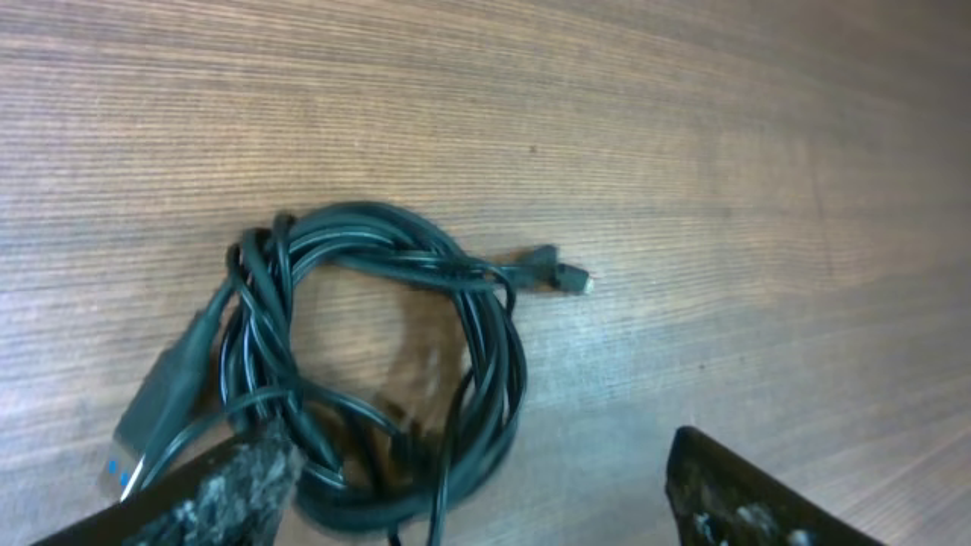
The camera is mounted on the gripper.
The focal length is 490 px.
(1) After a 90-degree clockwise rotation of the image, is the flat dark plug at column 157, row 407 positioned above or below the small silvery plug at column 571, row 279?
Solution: above
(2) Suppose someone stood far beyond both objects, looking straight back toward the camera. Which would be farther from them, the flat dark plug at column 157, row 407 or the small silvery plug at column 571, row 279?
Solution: the flat dark plug
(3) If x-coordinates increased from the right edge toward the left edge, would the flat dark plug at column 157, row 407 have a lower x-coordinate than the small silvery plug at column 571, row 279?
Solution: no
